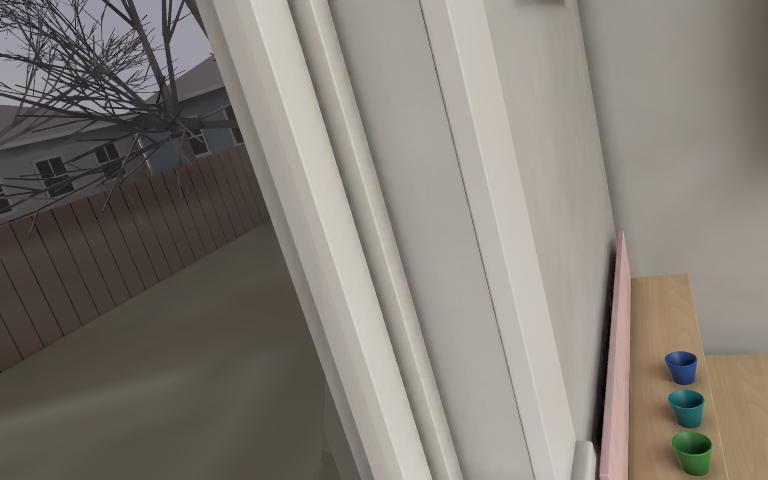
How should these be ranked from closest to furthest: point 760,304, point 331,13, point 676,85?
point 331,13, point 676,85, point 760,304

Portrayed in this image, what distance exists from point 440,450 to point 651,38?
1.055 m

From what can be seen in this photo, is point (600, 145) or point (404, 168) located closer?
point (404, 168)

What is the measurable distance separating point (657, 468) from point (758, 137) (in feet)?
2.545

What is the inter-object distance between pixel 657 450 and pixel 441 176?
0.588 metres

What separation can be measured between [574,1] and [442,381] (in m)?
0.982

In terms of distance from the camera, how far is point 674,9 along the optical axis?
1.088 meters

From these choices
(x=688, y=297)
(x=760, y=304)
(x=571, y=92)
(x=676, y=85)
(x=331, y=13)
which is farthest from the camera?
(x=760, y=304)

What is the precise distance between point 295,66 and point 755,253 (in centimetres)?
123.7

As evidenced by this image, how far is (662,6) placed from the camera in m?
1.094

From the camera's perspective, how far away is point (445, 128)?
0.326 meters

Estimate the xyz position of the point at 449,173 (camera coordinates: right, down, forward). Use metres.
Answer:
(0.040, -0.041, 0.335)

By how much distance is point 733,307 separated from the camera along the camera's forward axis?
1246mm

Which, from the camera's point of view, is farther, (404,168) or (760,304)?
(760,304)

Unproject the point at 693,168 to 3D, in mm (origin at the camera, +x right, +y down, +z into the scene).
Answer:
(669, -155, 1176)

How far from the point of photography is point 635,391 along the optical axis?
2.744 feet

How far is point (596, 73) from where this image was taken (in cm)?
118.4

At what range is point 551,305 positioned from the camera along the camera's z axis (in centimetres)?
52.4

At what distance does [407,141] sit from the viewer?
0.338 meters

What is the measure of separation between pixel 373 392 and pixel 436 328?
0.214 ft

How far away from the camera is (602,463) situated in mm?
566

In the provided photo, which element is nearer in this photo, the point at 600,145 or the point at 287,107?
the point at 287,107

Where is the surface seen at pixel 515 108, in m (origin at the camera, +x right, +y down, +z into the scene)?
(0.119, -0.119, 0.492)
